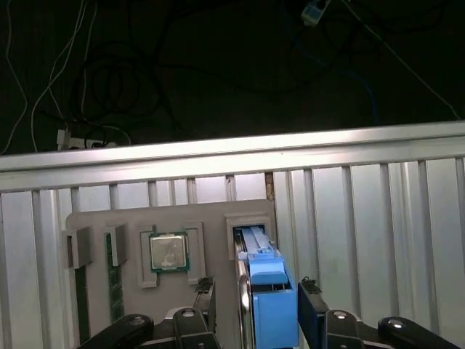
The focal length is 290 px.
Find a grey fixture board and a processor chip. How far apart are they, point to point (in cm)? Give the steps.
Grey fixture board: at (150, 294), depth ~ 28.0 cm
Processor chip: at (168, 249), depth ~ 26.8 cm
Offset across the image ~ 5.1 cm
Depth offset = 28.0 - 26.8 = 1.2 cm
Straight-line distance = sqrt(offset across the image**2 + depth offset**2) = sqrt(5.1**2 + 1.2**2) = 5.2 cm
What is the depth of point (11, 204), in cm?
28.7
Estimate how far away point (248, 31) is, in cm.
110.1
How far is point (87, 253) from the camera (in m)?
0.272
